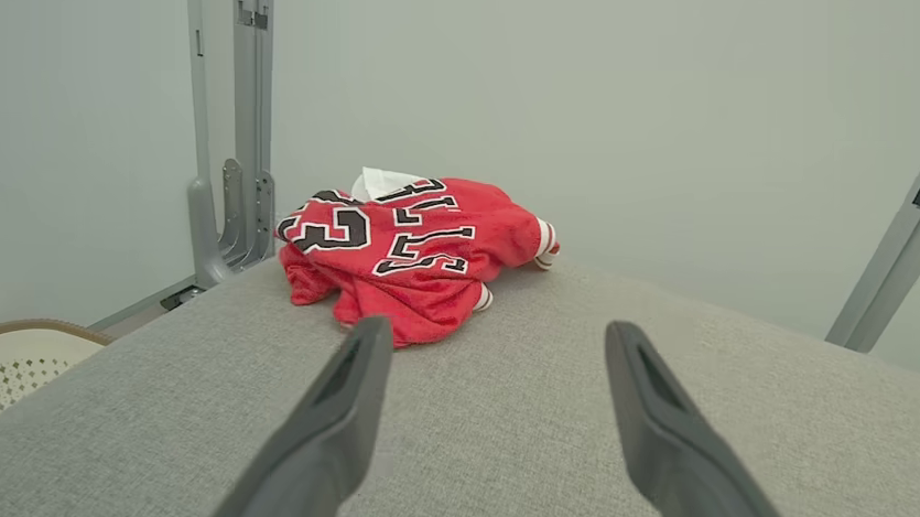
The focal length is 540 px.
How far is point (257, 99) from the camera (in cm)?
72.8
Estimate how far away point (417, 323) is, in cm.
33.3
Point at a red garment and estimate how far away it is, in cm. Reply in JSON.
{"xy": [410, 250], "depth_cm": 37.0}
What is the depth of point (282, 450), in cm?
7.8
